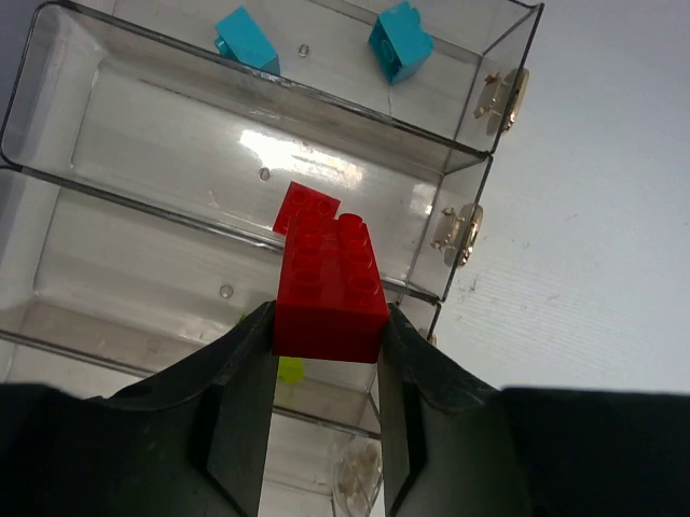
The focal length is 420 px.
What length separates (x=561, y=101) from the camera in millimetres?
278

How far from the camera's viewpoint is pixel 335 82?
26.1 cm

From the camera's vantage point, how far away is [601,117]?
28.2 centimetres

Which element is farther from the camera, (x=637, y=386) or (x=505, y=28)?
(x=637, y=386)

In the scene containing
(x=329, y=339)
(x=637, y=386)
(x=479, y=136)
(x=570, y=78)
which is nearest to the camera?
(x=329, y=339)

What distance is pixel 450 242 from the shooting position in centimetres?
22.8

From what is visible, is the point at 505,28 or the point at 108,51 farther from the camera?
the point at 505,28

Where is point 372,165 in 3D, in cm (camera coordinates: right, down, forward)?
(2.0, -6.4, 26.8)

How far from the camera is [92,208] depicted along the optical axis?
0.253m

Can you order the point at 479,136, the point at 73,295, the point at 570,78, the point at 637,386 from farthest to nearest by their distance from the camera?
the point at 637,386, the point at 570,78, the point at 73,295, the point at 479,136

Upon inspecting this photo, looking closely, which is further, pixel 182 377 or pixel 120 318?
pixel 120 318

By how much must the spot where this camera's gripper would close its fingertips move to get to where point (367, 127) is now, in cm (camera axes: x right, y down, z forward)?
(2.0, -9.2, 8.0)

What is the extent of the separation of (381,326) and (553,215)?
218 mm

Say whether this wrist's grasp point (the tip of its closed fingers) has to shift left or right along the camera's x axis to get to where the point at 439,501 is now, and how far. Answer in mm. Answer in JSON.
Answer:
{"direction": "right", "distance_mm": 20}

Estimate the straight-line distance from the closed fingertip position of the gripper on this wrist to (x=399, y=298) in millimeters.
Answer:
133

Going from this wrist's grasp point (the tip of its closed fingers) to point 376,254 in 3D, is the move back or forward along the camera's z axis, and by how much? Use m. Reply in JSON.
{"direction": "forward", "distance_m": 0.125}

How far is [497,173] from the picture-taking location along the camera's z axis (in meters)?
0.278

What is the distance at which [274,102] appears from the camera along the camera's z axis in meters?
0.247

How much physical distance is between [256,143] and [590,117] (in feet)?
0.732

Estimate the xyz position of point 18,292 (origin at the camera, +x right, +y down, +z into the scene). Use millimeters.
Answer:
(-194, 16, 251)

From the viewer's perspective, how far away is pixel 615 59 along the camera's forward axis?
0.280 meters

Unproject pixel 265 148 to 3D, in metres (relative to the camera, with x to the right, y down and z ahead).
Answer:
(-0.046, -0.073, 0.261)

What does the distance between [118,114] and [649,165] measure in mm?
351

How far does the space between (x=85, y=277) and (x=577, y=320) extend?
32.7 centimetres

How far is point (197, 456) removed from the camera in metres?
0.065

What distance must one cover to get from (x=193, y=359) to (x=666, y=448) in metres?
0.086

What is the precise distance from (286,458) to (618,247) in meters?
0.271
